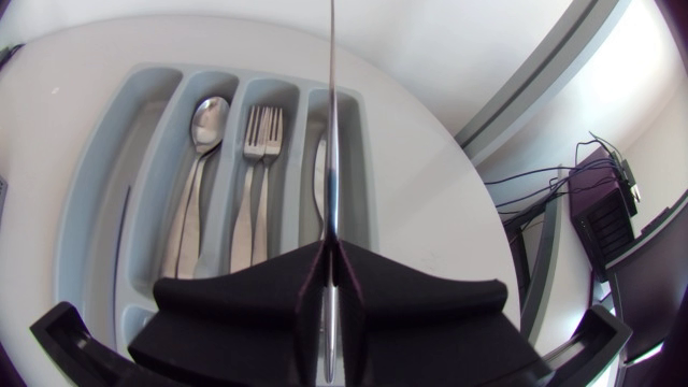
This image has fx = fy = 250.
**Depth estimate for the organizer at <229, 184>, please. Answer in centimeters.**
20.4 cm.

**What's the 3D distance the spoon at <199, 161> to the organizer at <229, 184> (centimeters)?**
5.1 cm.

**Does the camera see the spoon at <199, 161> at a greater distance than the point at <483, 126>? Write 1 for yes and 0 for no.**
0

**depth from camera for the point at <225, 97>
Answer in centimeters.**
23.8 cm.

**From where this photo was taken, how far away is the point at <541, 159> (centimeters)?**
70.0 cm.

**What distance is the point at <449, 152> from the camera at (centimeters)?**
36.5 cm.

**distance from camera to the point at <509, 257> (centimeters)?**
29.8 cm.

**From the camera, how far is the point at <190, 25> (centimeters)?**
34.6 cm.

